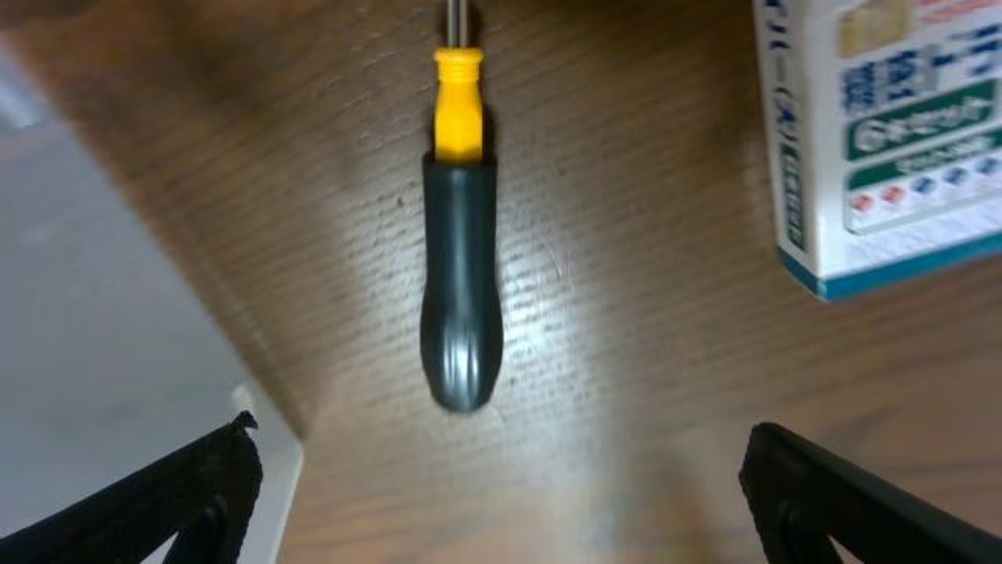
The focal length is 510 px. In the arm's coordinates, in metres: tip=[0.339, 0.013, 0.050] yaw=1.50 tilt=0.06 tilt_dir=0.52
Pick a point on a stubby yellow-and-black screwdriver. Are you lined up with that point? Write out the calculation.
Stubby yellow-and-black screwdriver: at (461, 310)
Going straight down, the gripper lands at: (490, 326)
Offset right in the picture ≈ -0.008 m
Offset up in the picture ≈ 0.005 m
Picture right, in the arm's axes = (cos(yaw), sin(yaw)) = (cos(1.50), sin(1.50)) = (0.071, 0.997)
Picture up, in the arm's axes = (-sin(yaw), cos(yaw)) = (-0.997, 0.071)
Move = offset right * picture right + offset up * picture up = -0.008 * (0.071, 0.997) + 0.005 * (-0.997, 0.071) = (-0.006, -0.008) m
New position = tip + move = (0.339, 0.013) + (-0.006, -0.008) = (0.333, 0.005) m
Length of the move = sqrt((-0.006)^2 + (-0.008)^2) = 0.010 m
Lined up (within 0.02 m)? 0.010 < 0.02, so yes
